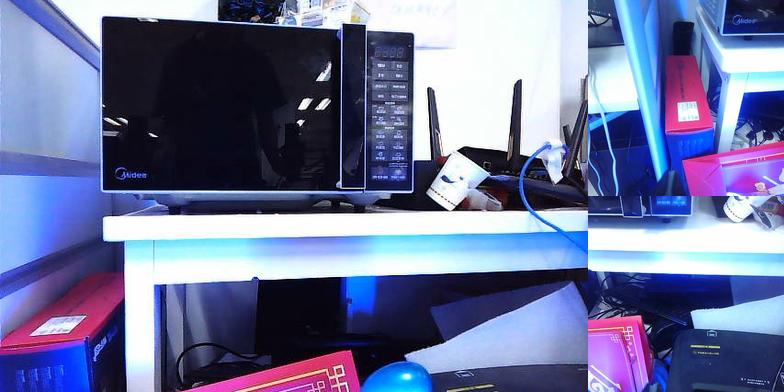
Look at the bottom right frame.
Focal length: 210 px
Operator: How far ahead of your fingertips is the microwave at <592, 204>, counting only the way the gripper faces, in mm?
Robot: 406
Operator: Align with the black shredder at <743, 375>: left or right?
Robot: right
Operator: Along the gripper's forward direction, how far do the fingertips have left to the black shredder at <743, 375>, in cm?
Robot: 21.6
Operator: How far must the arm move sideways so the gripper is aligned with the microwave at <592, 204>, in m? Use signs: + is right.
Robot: -0.162
